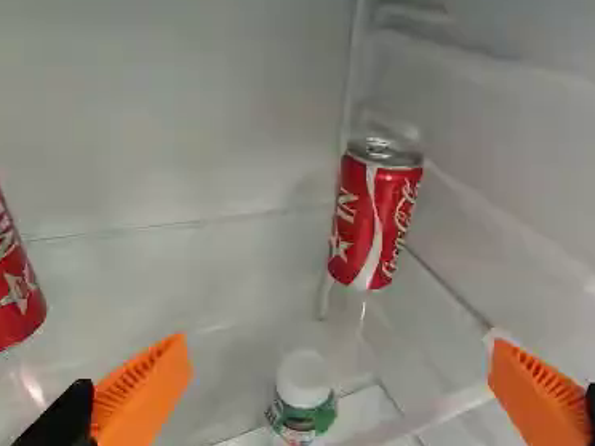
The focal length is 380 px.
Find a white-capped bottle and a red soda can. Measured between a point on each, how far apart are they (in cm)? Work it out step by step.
White-capped bottle: at (303, 400), depth ≈ 25.6 cm
Red soda can: at (373, 216), depth ≈ 25.4 cm
Gap across the image ≈ 13.2 cm
Depth gap = 25.6 - 25.4 = 0.2 cm
Distance = sqrt(gap across the image^2 + depth gap^2) = sqrt(13.2^2 + 0.2^2) = 13.2 cm
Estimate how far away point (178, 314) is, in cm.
39.5
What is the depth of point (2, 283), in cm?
19.0
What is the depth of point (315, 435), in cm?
26.7
